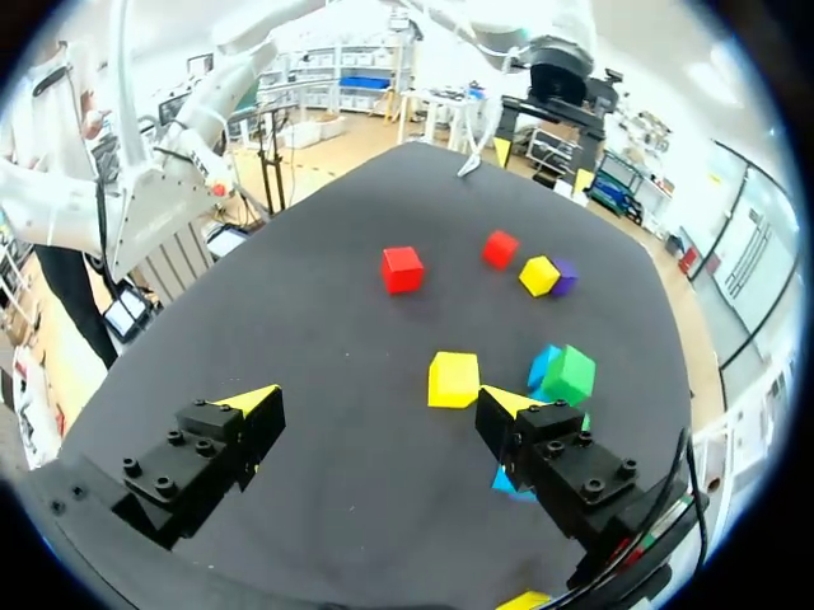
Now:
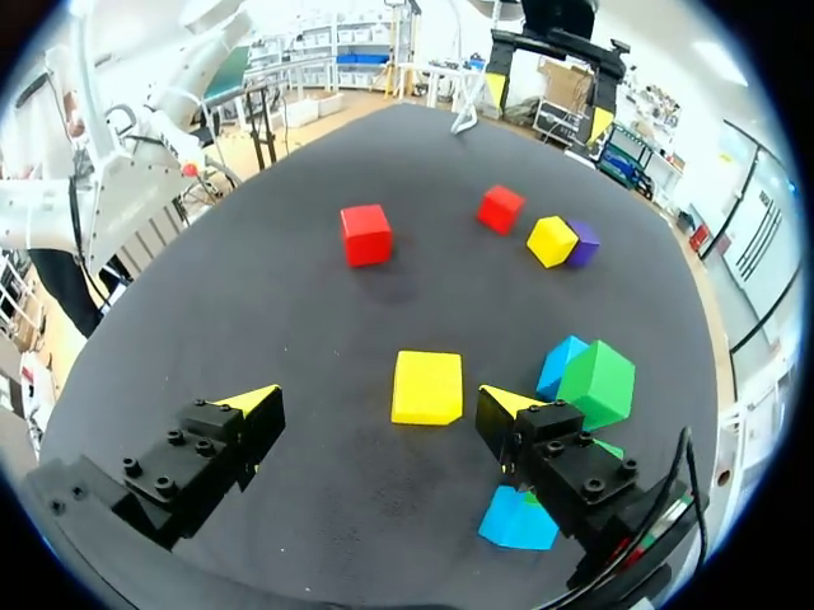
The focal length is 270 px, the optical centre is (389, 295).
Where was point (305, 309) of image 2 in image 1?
[359, 324]
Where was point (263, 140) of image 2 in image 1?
[271, 161]
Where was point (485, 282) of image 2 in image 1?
[488, 307]
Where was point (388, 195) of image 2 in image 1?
[408, 233]
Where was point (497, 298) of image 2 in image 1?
[497, 319]
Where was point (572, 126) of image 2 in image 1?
[565, 155]
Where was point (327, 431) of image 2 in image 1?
[383, 411]
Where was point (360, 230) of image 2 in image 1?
[401, 267]
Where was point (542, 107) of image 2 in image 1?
[536, 136]
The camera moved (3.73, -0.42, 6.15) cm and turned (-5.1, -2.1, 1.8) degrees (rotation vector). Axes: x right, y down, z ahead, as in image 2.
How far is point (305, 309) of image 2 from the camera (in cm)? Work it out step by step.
In image 1: (359, 324)
Lens distortion: small
Corrected for the turn = (359, 324) rotated by (5.1, 2.1, -1.8) degrees = (370, 301)
Parallax in x = 370 - 305 = 65 px
Pixels from centre = 370 - 389 = -19 px
Depth = (focal length * move right - pixels from centre * move ahead) / parallax = (270 * 3.73 - (-19) * 6.15) / 65 = (1007.1 - (-116.85)) / 65 = 1123.95 / 65 = 17.3 cm
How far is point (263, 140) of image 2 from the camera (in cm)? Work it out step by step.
In image 1: (271, 161)
Lens distortion: too large to triangulate
Depth by eye ~ 115.7 cm
